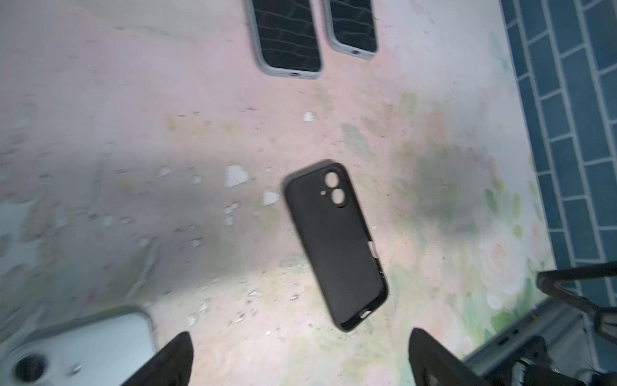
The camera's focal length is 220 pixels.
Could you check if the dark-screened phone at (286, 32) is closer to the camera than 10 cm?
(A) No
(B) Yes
A
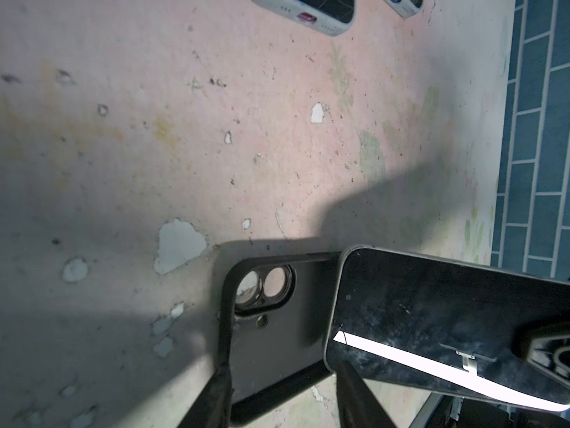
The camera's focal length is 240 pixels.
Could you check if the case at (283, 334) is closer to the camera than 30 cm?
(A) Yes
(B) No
A
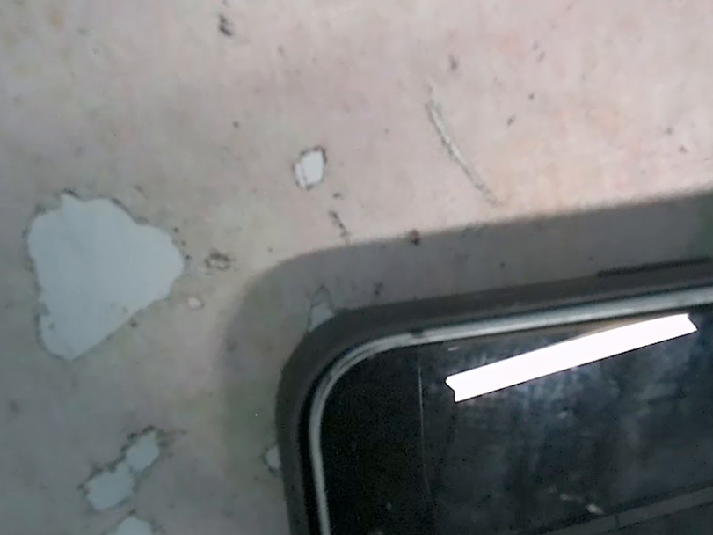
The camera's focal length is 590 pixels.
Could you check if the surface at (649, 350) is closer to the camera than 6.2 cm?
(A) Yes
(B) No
B
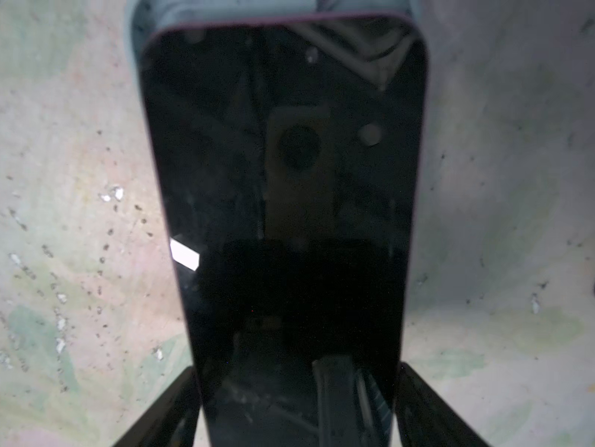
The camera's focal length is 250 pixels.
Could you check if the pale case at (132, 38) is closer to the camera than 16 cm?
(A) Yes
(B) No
A
